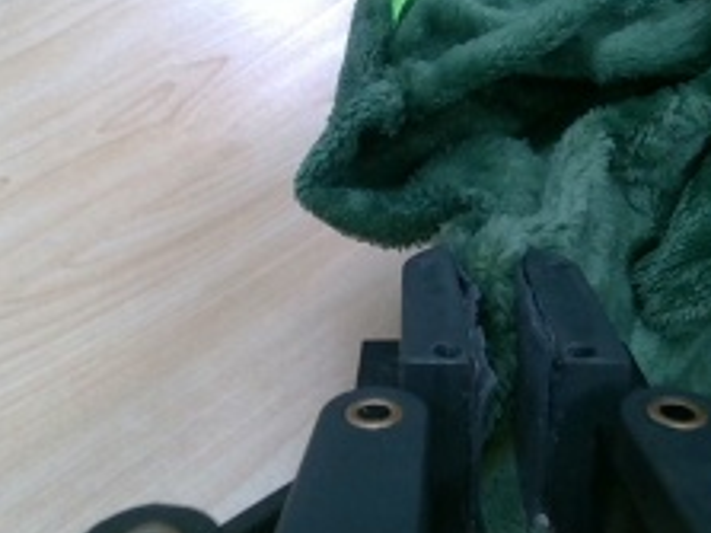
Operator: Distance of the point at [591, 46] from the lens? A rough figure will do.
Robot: Depth: 13 centimeters.
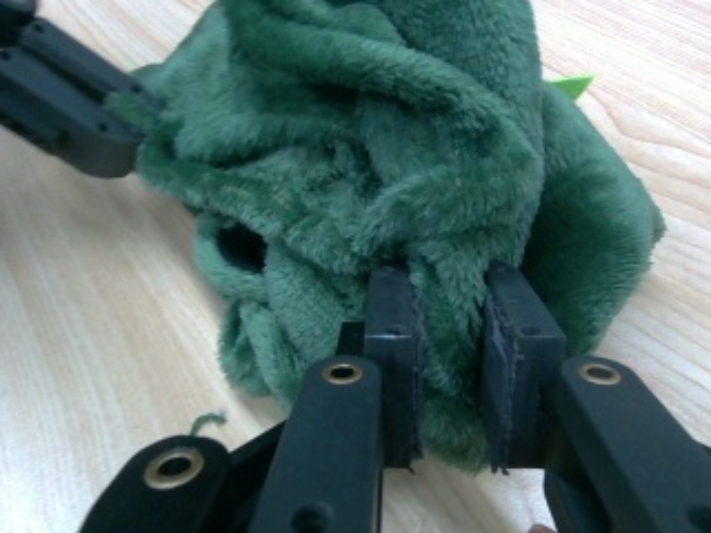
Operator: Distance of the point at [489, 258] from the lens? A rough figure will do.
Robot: Depth: 9 centimeters.
